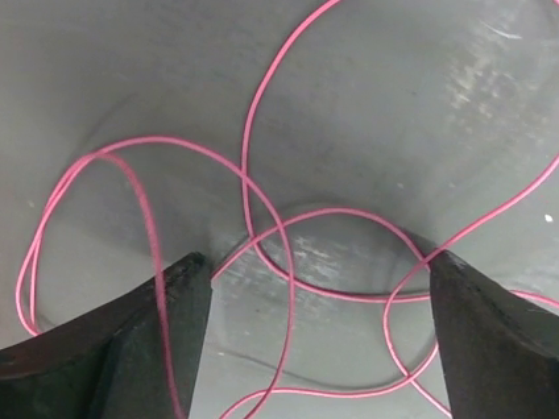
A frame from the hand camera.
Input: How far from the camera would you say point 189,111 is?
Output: 13.3 cm
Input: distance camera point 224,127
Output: 13.4 cm
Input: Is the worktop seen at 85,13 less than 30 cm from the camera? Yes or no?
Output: yes
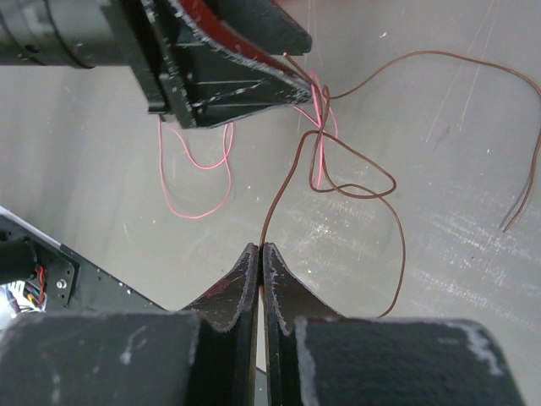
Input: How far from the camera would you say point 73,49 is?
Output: 17.1 cm
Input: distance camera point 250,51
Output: 17.5 cm
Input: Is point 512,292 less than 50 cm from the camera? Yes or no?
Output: yes
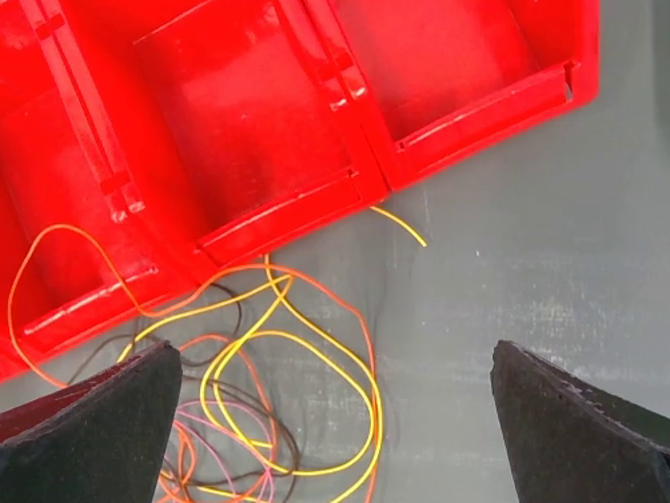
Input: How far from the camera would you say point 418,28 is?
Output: 32.3 cm
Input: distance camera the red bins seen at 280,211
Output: 28.5 cm
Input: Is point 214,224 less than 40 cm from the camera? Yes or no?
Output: yes
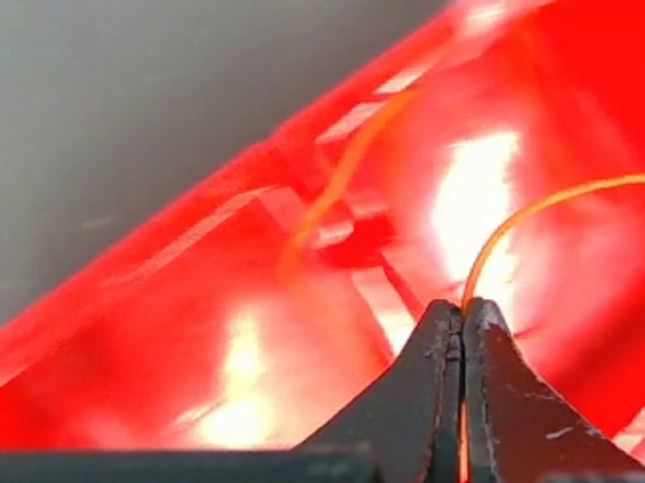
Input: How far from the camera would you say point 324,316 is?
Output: 28.5 cm
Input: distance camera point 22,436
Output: 25.6 cm
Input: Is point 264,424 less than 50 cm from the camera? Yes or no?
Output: yes
